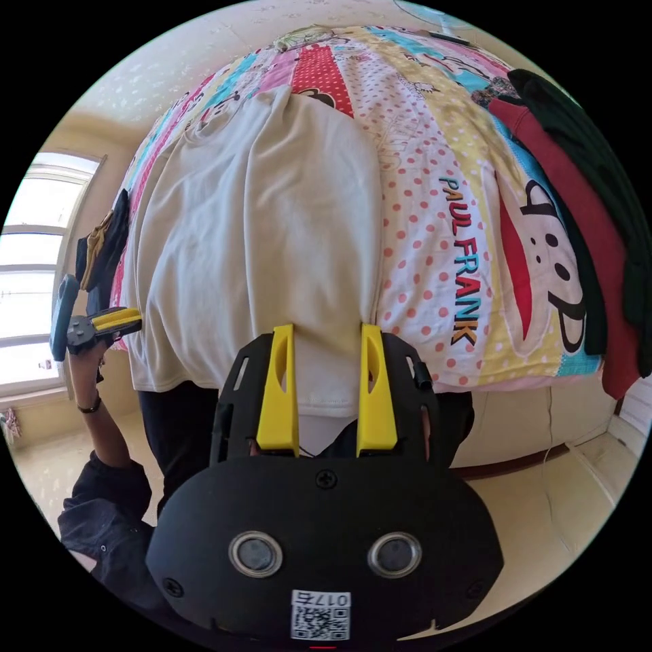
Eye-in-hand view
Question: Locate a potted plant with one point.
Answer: There isn't a potted plant in this view.

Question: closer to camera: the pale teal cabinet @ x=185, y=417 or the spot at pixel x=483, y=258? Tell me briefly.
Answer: There isn't a pale teal cabinet in this view.

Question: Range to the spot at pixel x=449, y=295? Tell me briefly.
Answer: Its depth is about 5.6 in.

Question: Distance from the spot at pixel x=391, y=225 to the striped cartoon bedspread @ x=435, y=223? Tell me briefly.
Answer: The distance is about 1.7 in.

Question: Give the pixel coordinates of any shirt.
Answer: x=271, y=231

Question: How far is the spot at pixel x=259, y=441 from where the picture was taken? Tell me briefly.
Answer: It's 2.3 in away.

